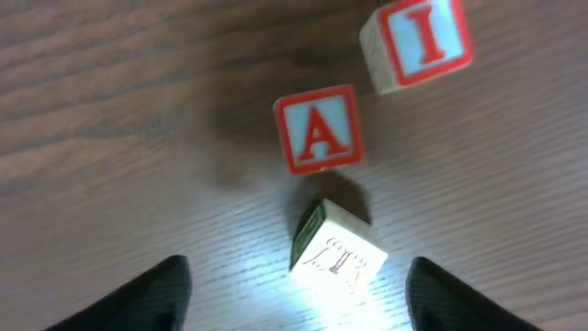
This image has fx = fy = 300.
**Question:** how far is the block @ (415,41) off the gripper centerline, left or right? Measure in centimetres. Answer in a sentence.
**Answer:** The lateral offset of the block @ (415,41) from the gripper fingertips is 4.4 centimetres right.

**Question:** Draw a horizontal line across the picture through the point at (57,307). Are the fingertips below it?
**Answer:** No.

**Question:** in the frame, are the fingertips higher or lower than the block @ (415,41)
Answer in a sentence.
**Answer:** The fingertips are lower in the frame.

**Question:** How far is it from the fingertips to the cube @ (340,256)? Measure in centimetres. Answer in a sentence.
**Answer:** The gap between the jaw tips and the cube @ (340,256) is about 3.2 centimetres.

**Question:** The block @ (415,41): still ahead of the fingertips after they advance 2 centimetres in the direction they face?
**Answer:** Yes.

